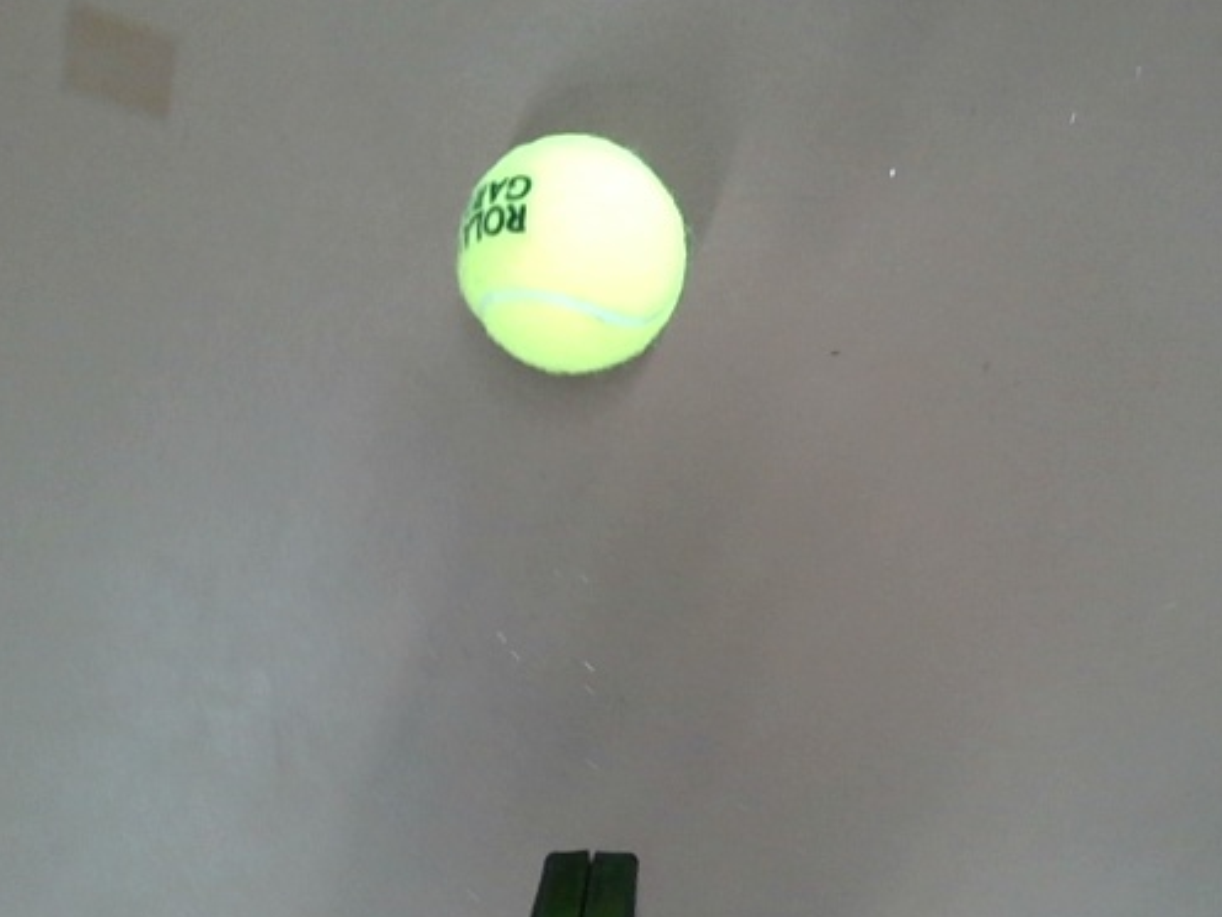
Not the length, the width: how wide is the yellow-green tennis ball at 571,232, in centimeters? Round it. approx. 6 centimeters
